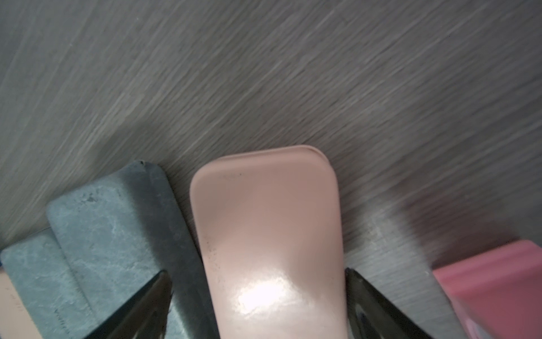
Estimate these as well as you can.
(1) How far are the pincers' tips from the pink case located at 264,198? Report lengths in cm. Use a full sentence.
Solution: Measured from the fingertips, the pink case located at 264,198 is 4 cm away.
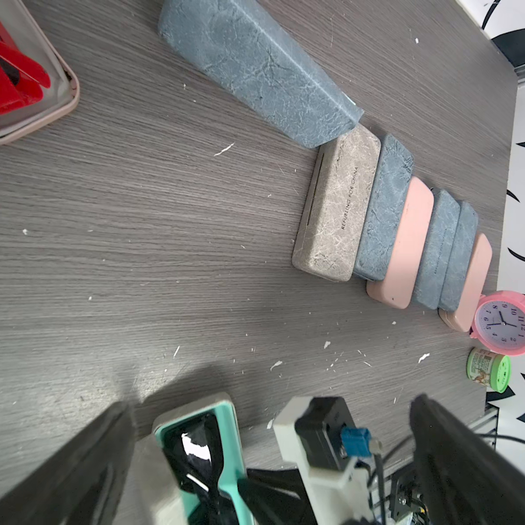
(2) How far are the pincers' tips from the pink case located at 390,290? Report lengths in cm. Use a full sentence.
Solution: Measured from the fingertips, the pink case located at 390,290 is 32 cm away.
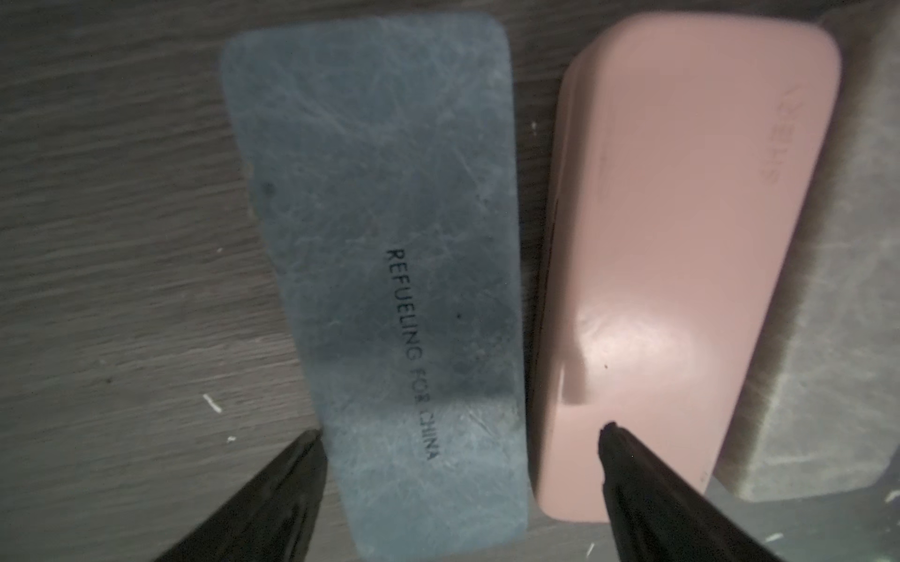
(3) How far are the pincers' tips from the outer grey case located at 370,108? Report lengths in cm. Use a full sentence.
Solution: Measured from the fingertips, the outer grey case located at 370,108 is 9 cm away.
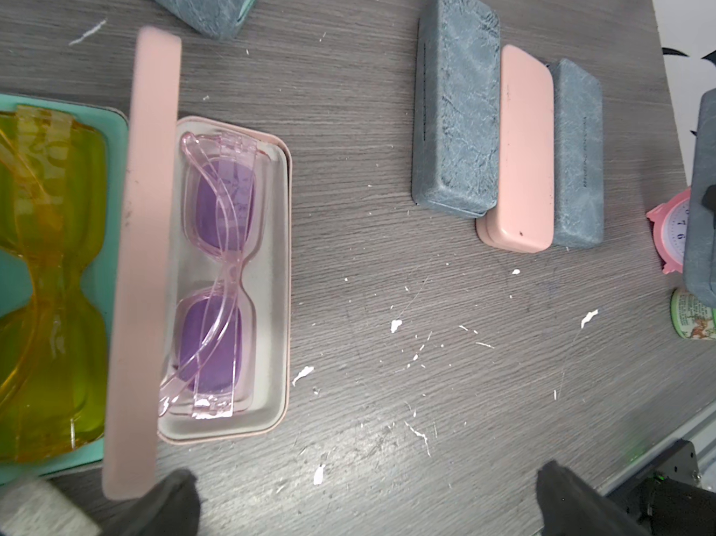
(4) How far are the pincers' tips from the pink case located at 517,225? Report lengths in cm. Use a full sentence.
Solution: Measured from the fingertips, the pink case located at 517,225 is 25 cm away.
